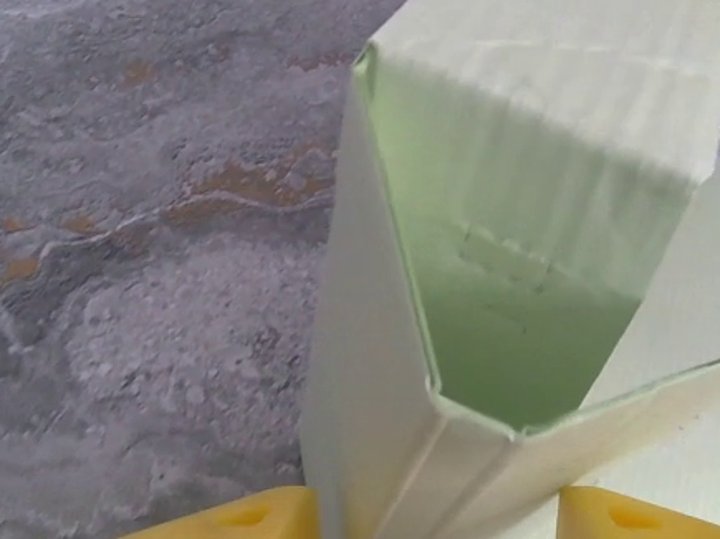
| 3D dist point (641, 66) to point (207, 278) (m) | 0.11 |
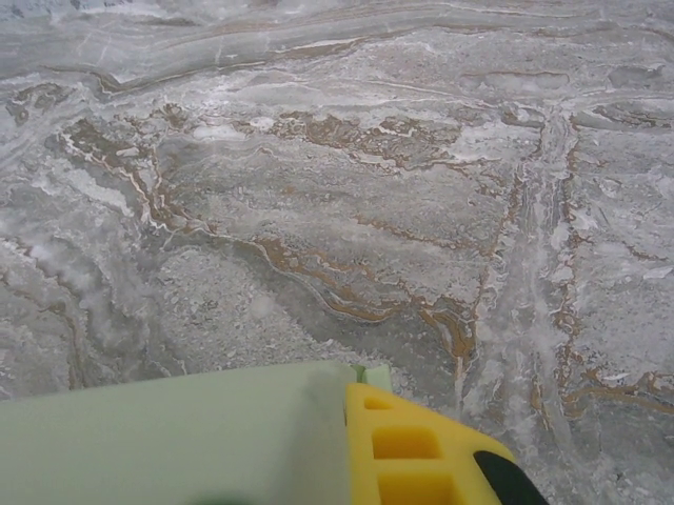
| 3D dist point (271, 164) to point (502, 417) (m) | 0.19 |
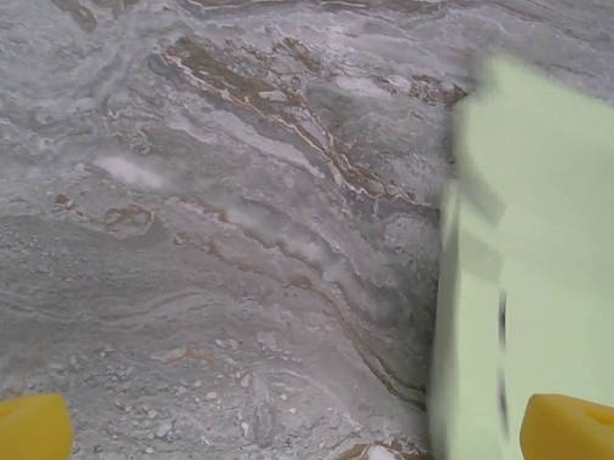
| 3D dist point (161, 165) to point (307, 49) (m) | 0.13 |
